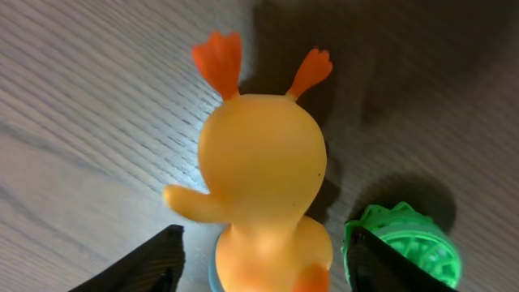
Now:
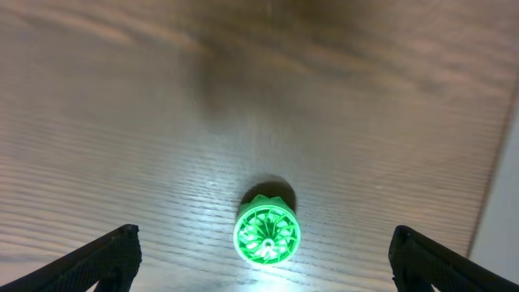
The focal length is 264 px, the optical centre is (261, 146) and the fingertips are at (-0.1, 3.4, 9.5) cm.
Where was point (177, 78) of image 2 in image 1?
out of view
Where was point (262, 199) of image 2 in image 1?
[415, 217]
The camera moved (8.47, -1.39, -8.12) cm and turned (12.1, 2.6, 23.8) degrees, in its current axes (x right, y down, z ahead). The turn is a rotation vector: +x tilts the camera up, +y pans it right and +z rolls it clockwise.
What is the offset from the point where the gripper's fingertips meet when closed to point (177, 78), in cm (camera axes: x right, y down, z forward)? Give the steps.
Same point in image 1: out of view, so can't triangulate
Depth: about 19.8 cm
Right of the camera = (x - centre x) * depth / focal length = (177 - 261) * 19.8 / 264 = -6.3 cm
Down from the camera = (y - centre y) * depth / focal length = (78 - 146) * 19.8 / 264 = -5.1 cm
Offset = (right, down, depth) - fingertips = (-6.3, -5.1, 19.8) - (-0.1, 3.4, 9.5) = (-6.2, -8.5, 10.3) cm
Between the fingers? no
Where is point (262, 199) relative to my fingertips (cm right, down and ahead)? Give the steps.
Same point in image 1: (415, 217)
Lens distortion: small
With the camera's turn undone = (415, 217) rotated by (-12.1, -2.6, -23.8) degrees = (435, 206)
Disparity in x = 435 - 262 = 173 px
Pixels from centre = 435 - 261 = 174 px
Depth = (focal length * move right - pixels from centre * move ahead) / disparity = (264 * 8.47 - 174 * (-8.12)) / 173 = (2236.08 - (-1412.88)) / 173 = 3648.96 / 173 = 21.1 cm
Right of the camera = (x - centre x) * depth / focal length = (262 - 261) * 21.1 / 264 = 0.1 cm
Down from the camera = (y - centre y) * depth / focal length = (199 - 146) * 21.1 / 264 = 4.2 cm
Offset = (right, down, depth) - fingertips = (0.1, 4.2, 21.1) - (-0.1, 3.4, 9.5) = (0.2, 0.8, 11.6) cm
Between the fingers? no
